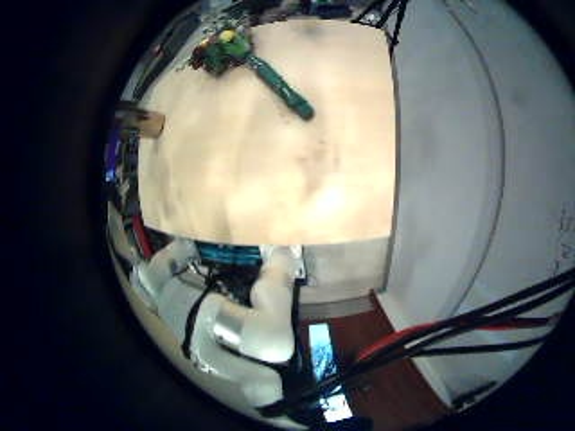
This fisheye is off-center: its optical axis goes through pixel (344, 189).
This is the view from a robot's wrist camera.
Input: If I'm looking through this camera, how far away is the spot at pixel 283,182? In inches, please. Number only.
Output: 13
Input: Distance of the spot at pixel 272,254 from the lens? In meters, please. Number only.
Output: 0.35
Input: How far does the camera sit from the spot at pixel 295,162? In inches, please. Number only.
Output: 13
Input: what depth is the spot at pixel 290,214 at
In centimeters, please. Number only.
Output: 34
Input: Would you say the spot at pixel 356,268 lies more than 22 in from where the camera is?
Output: Yes
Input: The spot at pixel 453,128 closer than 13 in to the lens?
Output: No
